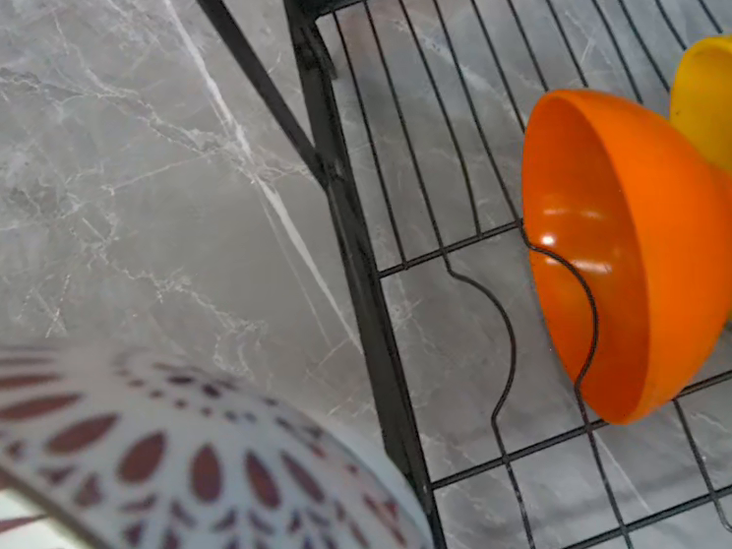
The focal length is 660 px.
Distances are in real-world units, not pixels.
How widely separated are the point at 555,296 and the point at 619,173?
10.4cm

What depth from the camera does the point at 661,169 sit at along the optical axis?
18.2 cm

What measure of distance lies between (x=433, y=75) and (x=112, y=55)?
19.9cm

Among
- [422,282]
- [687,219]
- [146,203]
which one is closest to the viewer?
[687,219]

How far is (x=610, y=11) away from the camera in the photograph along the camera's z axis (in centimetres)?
33.7

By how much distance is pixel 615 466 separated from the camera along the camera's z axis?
259mm

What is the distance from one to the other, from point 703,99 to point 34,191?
352 millimetres

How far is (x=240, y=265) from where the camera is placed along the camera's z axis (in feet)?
1.147

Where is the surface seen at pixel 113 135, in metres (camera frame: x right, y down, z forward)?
(-0.137, -0.073, 0.406)

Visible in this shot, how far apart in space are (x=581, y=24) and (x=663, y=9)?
0.139ft

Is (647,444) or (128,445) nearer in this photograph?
(128,445)

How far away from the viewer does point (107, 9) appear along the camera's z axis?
1.468 ft

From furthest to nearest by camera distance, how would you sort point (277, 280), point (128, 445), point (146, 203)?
point (146, 203) > point (277, 280) > point (128, 445)

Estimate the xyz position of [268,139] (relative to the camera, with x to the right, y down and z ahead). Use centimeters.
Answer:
(-4.9, -6.8, 37.4)

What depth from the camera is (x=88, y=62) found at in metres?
0.434

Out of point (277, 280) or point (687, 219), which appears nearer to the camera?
point (687, 219)

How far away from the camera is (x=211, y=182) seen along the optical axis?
0.374 meters

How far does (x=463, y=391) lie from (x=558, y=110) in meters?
0.123

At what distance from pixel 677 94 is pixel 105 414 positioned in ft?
0.804

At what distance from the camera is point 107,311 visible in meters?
0.363

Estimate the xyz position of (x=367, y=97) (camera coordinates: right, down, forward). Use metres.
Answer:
(0.004, -0.089, 0.365)

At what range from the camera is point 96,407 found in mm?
68
